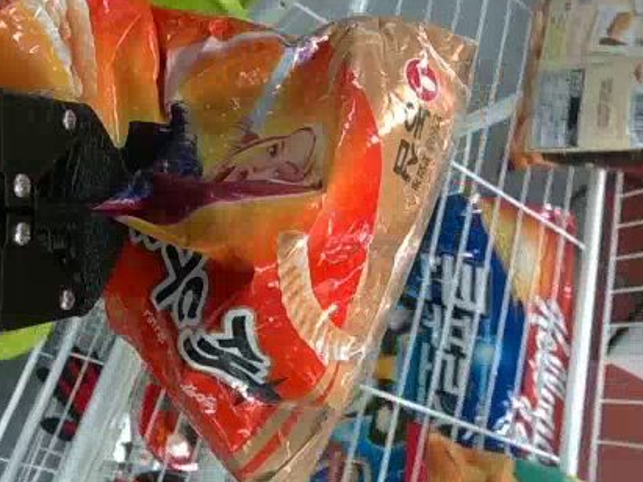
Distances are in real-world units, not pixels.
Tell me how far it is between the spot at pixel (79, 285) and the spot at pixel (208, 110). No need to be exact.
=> Around 7 centimetres.
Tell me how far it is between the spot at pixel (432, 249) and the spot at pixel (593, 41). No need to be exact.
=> Around 19 centimetres.
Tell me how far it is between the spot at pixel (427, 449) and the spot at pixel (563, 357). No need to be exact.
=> Around 15 centimetres.
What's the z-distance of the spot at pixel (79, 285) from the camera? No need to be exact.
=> The depth is 15 centimetres.
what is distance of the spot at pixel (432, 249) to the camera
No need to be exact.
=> That's 48 centimetres.
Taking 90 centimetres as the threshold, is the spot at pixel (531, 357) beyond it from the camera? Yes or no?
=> no
